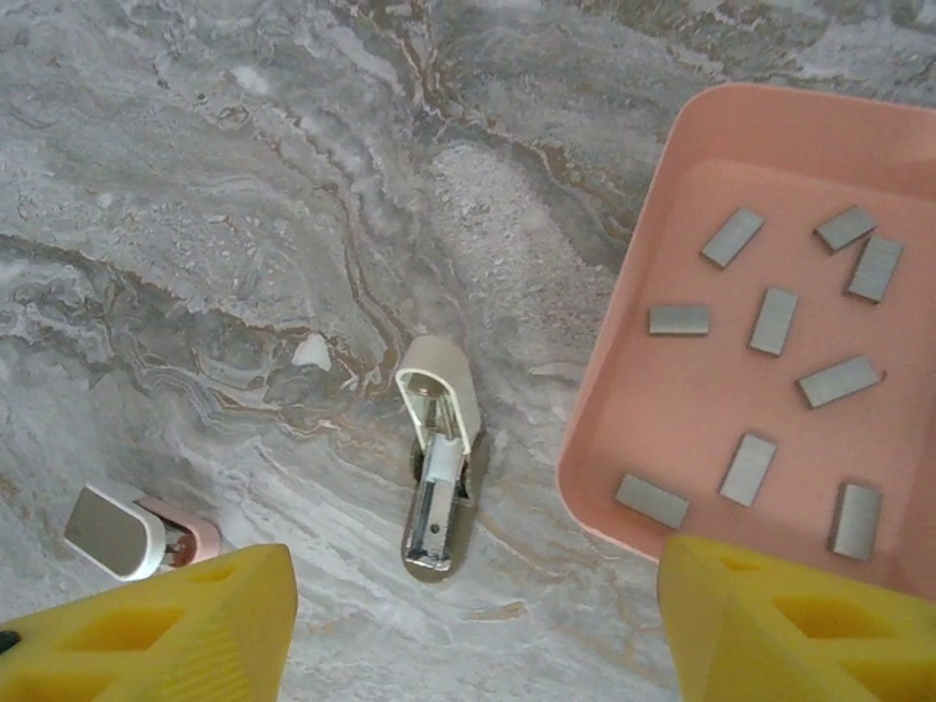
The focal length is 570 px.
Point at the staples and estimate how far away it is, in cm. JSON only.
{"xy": [774, 321], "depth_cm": 23.1}
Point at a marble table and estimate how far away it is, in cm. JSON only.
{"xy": [221, 176], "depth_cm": 32.7}
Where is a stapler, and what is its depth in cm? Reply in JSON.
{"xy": [440, 455], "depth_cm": 23.6}
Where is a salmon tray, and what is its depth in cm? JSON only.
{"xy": [790, 163], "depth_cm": 24.3}
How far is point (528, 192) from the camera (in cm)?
27.9
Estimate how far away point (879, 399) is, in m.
0.22
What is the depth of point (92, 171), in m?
0.35
